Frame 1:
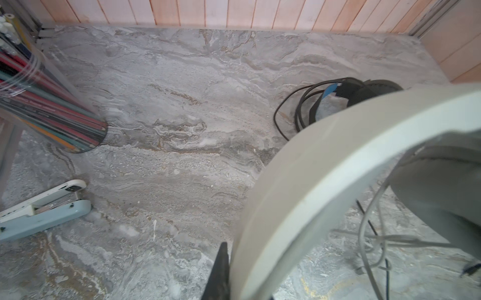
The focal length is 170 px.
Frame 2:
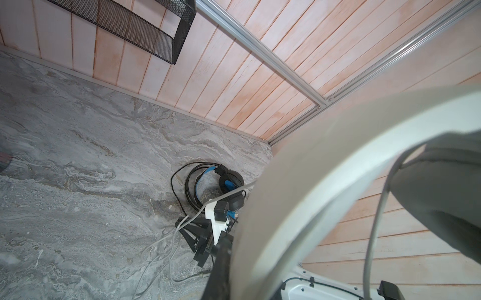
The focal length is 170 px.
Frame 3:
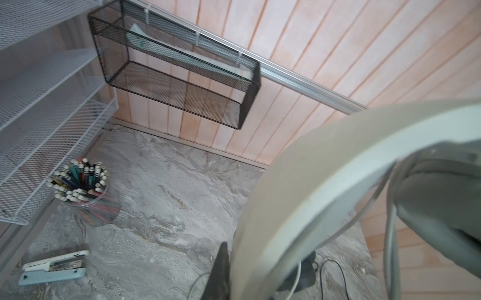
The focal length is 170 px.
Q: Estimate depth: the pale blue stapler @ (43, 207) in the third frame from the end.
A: 9.7 in
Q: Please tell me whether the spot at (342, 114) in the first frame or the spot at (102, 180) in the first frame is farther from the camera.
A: the spot at (102, 180) in the first frame
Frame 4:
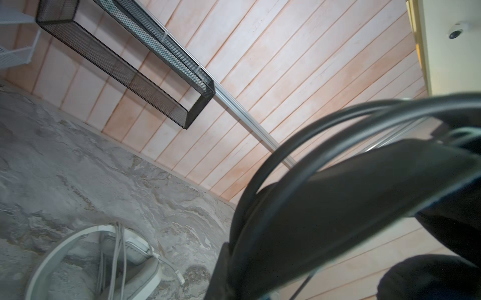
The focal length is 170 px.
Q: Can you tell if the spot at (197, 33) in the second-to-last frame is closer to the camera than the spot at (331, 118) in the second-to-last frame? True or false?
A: true
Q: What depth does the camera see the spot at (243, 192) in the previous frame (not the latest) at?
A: 25.8 in
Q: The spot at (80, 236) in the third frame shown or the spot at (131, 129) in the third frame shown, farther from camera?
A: the spot at (131, 129) in the third frame shown
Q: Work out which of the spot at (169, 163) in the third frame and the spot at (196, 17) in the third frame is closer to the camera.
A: the spot at (196, 17) in the third frame
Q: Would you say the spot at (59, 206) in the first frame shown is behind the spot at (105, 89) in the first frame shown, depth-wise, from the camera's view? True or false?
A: false
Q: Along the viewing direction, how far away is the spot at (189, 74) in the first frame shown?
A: 15.8 in
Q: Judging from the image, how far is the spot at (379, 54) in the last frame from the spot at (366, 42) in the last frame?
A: 3.2 in
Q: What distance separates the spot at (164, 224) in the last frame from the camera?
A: 21.5 in
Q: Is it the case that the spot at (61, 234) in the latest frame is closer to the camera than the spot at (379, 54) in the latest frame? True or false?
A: true
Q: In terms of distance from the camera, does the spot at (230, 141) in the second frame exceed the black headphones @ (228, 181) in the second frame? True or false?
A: true
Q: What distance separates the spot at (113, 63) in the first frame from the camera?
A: 15.2 in
